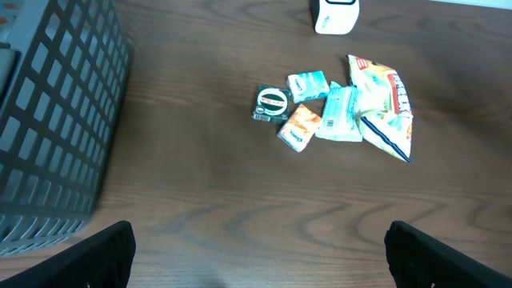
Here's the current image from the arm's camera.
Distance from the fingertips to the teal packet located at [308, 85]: 0.437 meters.
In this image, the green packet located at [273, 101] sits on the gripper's right.
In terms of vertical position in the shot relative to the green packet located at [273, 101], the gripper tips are further down.
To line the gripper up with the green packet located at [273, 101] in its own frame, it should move 0.028 meters to the right and 0.068 meters down.
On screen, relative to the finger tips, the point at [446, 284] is lower.
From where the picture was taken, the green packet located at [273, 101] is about 0.482 meters away.
